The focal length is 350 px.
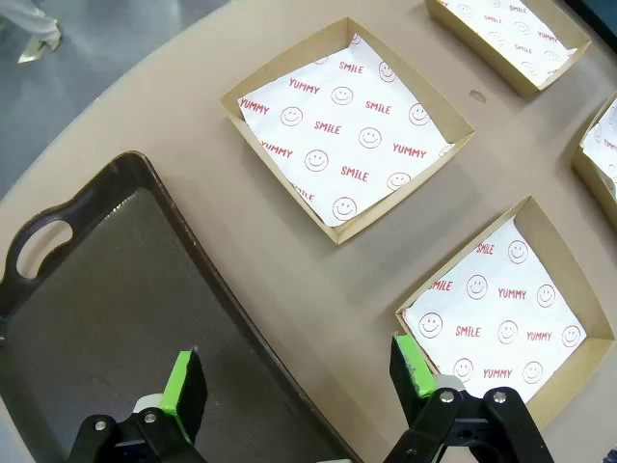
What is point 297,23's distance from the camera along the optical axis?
0.293 metres

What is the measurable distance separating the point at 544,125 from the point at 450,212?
0.448 feet

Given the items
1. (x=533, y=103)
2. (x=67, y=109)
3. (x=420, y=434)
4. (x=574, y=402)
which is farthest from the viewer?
(x=67, y=109)

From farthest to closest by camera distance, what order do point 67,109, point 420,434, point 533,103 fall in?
point 67,109 → point 533,103 → point 420,434

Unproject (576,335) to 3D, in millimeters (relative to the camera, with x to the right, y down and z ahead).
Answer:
(227, 80, 219)

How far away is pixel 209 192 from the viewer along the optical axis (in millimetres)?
270

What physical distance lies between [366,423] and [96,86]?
0.723m

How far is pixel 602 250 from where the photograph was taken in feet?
0.759

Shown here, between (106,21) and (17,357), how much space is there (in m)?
0.710

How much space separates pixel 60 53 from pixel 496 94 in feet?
3.097

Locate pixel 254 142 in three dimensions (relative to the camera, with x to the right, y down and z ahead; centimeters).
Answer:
(-3.7, -7.5, 26.3)

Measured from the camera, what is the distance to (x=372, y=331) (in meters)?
0.242

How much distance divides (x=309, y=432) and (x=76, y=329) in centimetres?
21.7

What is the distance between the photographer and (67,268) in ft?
0.885

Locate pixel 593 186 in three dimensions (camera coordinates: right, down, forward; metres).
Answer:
(0.255, -0.045, 0.228)

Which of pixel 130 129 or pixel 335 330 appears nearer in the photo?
pixel 335 330

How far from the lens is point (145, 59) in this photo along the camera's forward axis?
1.001 ft

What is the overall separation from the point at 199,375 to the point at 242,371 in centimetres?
12.4

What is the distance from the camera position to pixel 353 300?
247 mm

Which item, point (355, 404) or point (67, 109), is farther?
point (67, 109)

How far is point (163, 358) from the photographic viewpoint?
24.7 centimetres

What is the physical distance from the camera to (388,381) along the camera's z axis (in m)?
0.235

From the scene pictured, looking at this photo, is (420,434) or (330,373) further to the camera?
(330,373)
